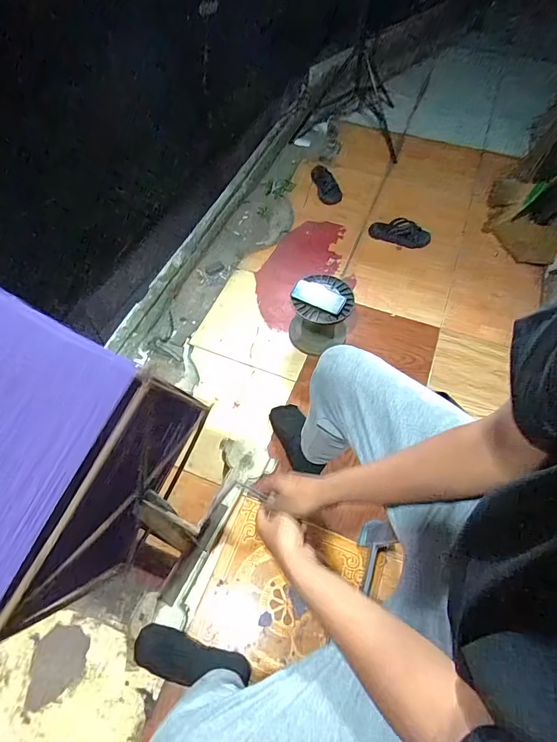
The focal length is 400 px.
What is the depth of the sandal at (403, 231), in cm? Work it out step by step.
Edges: (371, 224), (430, 241)
Real span parallel to the image plane ~ 24.6 cm
Apparent span = sqrt((430 - 371)**2 + (241 - 224)**2) = 61 px
Distance from the camera = focal length * real span / apparent span = 400 * 24.6 / 61 = 161.3 cm
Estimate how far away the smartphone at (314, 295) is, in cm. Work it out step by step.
Edges: (294, 286), (343, 306)
Real span parallel to the image plane ~ 16.1 cm
Apparent span = sqrt((343 - 294)**2 + (306 - 286)**2) = 53 px
Distance from the camera = focal length * real span / apparent span = 400 * 16.1 / 53 = 121.5 cm
